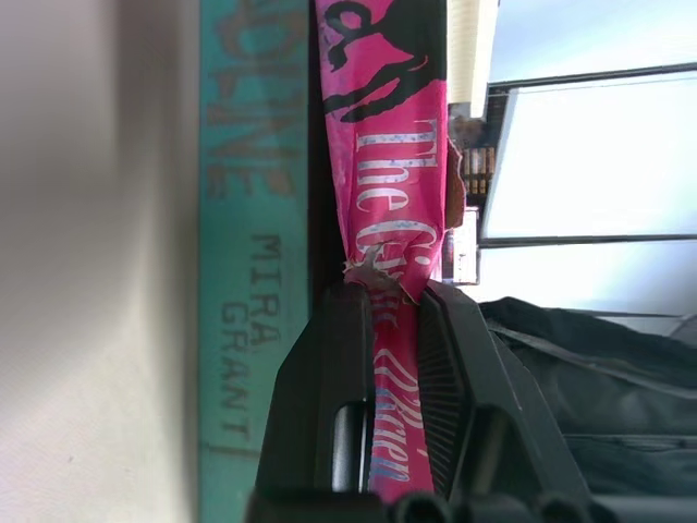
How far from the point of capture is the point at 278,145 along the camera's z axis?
4.30 inches

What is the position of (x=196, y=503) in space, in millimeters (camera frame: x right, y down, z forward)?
(-39, 62, 108)

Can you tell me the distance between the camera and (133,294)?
0.09 metres

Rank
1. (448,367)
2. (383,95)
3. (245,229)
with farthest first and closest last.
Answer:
(245,229), (383,95), (448,367)

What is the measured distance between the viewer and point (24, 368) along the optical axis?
0.07 metres

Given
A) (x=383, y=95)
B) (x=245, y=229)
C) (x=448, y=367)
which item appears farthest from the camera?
(x=245, y=229)

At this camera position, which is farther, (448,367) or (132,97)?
(132,97)

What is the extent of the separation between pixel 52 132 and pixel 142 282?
34 mm

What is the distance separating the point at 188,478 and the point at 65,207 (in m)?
0.07

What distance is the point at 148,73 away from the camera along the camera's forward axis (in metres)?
0.10

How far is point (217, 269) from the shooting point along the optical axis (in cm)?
11.4

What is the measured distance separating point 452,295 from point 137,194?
0.236 feet

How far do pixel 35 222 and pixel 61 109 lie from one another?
0.87 inches

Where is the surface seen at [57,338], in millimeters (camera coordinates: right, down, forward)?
(-52, 14, 76)

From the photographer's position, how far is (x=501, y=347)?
0.08 m

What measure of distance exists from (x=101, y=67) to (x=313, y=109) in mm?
47

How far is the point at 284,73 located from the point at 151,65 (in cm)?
3.1

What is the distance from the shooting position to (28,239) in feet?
0.23

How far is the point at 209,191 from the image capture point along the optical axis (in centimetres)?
11.4

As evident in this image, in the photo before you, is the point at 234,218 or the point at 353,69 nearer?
the point at 353,69

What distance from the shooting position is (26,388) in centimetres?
7.0

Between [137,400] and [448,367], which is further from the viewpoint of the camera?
[137,400]

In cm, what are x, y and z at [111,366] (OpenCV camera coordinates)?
(-4.9, 2.1, 8.7)
